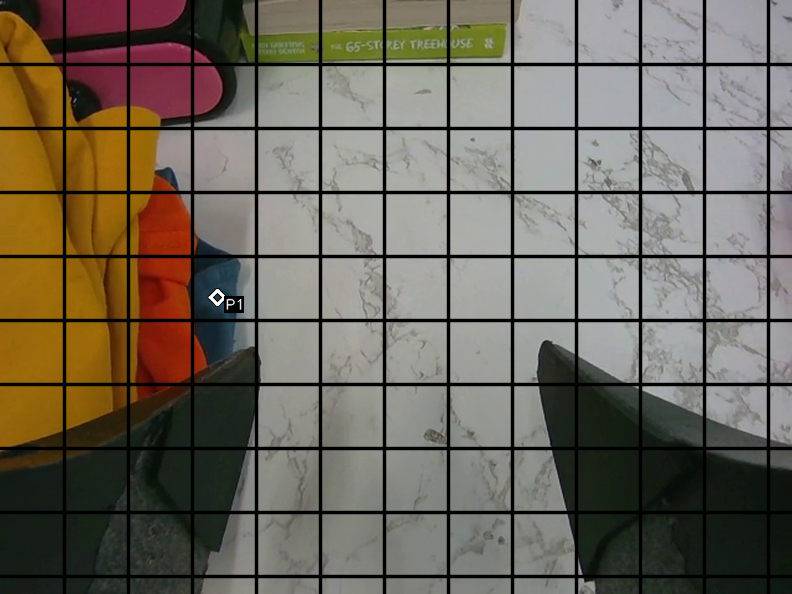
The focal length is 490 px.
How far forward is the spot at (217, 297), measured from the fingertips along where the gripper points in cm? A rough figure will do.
7 centimetres

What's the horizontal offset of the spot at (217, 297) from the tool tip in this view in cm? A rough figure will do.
left: 9 centimetres

